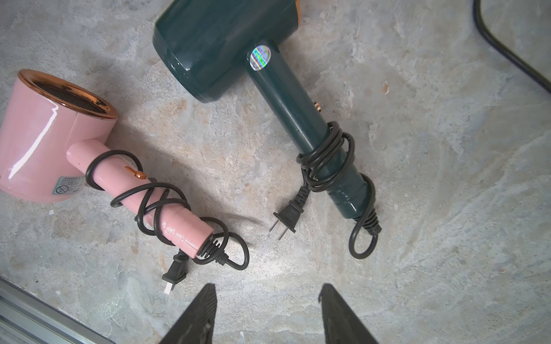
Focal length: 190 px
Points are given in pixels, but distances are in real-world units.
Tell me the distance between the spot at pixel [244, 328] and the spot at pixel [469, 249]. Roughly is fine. 0.26 metres
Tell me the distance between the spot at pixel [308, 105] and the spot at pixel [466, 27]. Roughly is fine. 0.17 metres
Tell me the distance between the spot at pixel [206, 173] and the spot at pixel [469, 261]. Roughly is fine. 0.29 metres
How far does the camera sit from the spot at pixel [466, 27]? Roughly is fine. 0.18 metres
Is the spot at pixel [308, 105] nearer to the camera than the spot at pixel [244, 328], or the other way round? the spot at pixel [308, 105]
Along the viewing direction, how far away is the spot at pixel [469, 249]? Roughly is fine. 0.19 metres
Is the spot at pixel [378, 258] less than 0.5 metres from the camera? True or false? true
